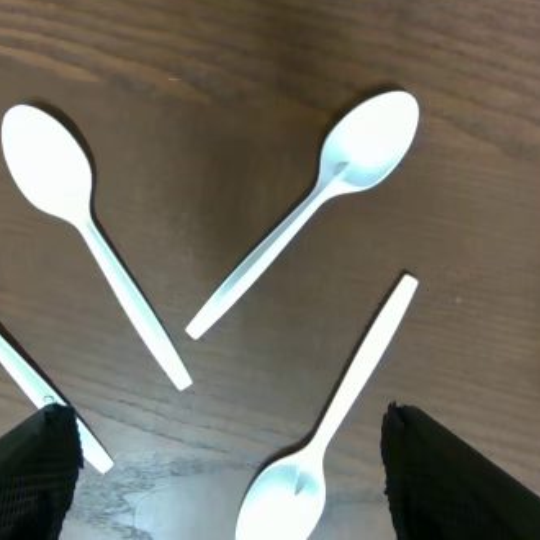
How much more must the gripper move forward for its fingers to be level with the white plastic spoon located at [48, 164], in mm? around 194 millimeters
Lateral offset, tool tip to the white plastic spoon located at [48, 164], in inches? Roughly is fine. left: 4 inches
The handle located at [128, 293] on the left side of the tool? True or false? true
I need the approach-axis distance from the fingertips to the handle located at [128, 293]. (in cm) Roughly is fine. around 17 centimeters
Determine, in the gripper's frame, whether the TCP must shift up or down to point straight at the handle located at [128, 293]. down
